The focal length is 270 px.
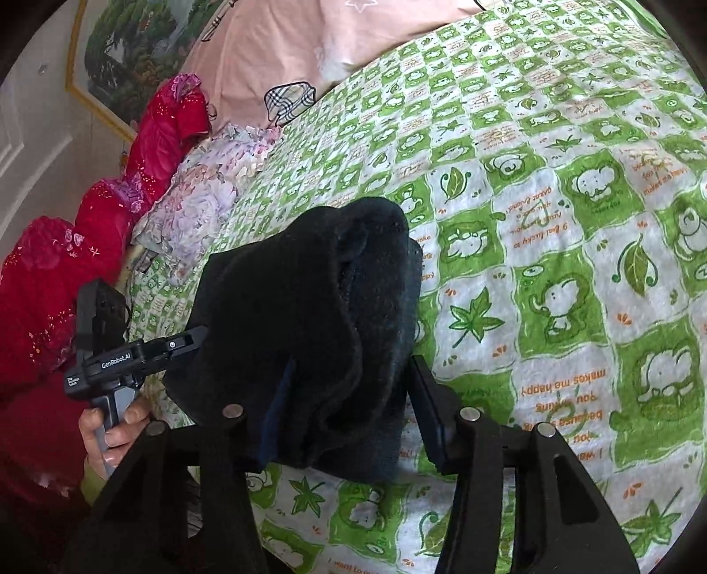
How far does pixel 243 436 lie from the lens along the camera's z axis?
67mm

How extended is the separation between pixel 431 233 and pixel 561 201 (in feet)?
0.247

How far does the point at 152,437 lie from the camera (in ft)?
0.187

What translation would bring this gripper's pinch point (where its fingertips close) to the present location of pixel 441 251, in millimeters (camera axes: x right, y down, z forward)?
(46, -57, 6)

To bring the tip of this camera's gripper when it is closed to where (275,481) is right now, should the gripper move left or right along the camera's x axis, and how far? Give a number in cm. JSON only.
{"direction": "left", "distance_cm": 4.3}

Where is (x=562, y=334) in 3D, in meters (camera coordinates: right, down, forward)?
(0.076, 0.015, 0.075)

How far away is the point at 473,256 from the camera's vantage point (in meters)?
0.120

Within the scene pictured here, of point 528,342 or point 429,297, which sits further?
point 429,297

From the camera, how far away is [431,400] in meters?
0.082

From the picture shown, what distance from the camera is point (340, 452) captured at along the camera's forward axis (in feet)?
0.313

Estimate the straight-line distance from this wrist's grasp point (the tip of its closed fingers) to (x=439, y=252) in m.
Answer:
0.073

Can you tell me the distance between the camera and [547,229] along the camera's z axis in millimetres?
94

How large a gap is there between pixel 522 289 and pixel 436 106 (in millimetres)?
234

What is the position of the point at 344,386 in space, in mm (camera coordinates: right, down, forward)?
(-2, 34, 95)

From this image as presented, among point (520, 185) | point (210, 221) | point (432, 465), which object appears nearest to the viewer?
point (432, 465)

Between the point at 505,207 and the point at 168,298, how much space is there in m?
0.618

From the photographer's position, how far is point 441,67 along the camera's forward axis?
0.252 m

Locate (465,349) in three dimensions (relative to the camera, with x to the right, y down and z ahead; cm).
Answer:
(4.7, 2.4, 10.2)

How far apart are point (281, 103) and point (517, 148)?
0.551 metres

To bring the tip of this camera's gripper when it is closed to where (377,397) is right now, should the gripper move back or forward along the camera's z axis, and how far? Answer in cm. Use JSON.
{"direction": "back", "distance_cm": 3.4}

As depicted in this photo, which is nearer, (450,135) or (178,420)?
(450,135)

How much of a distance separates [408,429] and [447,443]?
0.034 meters

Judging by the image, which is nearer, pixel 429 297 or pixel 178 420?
pixel 429 297

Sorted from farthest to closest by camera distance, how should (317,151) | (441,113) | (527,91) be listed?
(317,151) → (441,113) → (527,91)

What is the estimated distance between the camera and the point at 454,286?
4.75 inches

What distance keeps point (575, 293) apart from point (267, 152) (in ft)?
2.053

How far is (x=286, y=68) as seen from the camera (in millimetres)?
407
